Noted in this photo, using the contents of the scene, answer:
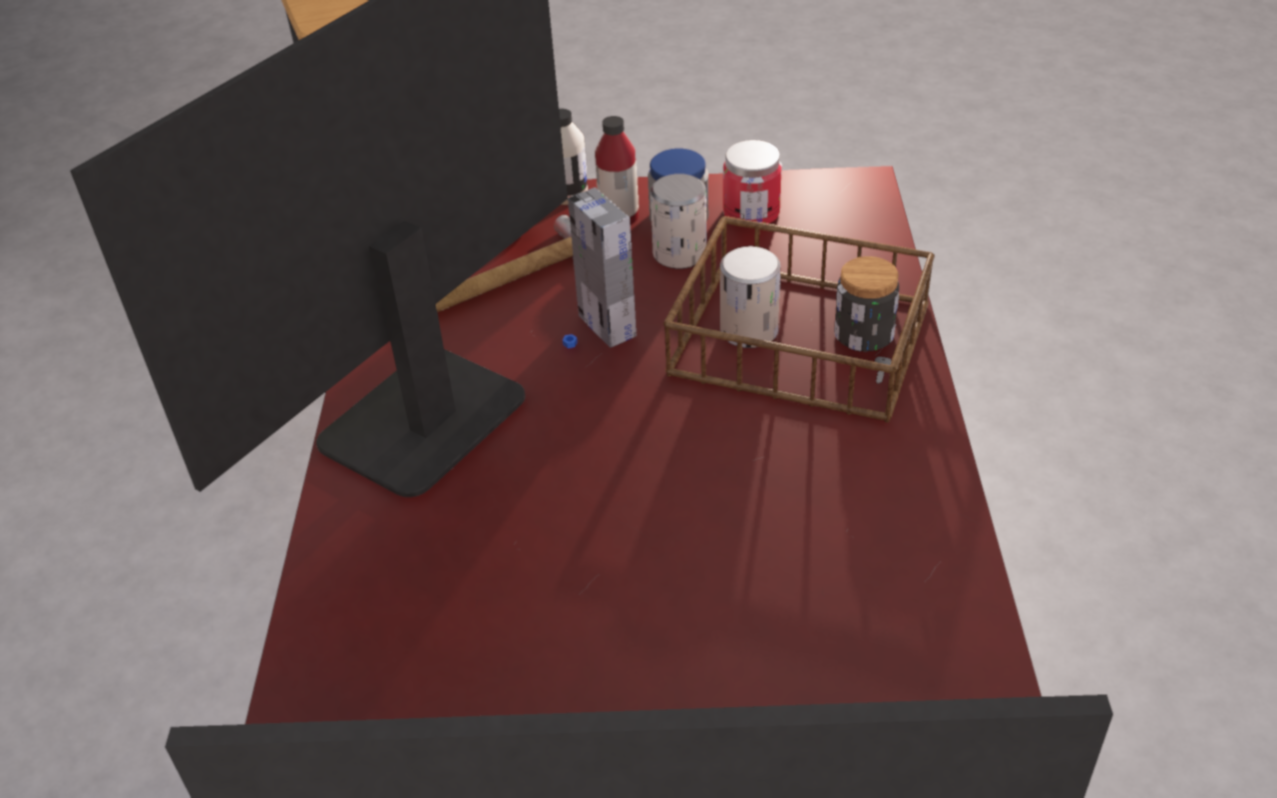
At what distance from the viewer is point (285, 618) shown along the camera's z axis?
4.545 feet

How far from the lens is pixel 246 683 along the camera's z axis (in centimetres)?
212.2

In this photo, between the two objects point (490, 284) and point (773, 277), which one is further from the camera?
point (490, 284)

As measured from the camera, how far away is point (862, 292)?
1.60m

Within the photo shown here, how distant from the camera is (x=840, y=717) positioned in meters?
1.11

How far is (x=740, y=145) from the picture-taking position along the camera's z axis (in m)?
1.85

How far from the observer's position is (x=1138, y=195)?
301.6cm

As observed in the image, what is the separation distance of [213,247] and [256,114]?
0.423ft

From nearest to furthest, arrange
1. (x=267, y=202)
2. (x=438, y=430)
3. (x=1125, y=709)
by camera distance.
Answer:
1. (x=267, y=202)
2. (x=438, y=430)
3. (x=1125, y=709)

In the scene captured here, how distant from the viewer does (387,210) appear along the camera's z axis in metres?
1.40

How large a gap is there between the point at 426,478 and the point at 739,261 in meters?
0.47

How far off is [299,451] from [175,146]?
143.2cm

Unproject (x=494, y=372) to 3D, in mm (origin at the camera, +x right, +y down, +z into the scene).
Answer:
(-180, -33, 1646)

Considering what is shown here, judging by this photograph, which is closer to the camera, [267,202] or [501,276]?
[267,202]

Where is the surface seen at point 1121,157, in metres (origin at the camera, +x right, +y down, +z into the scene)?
(1.150, -0.576, 3.134)

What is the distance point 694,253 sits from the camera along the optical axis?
1789 mm

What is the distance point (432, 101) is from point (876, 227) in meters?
0.72
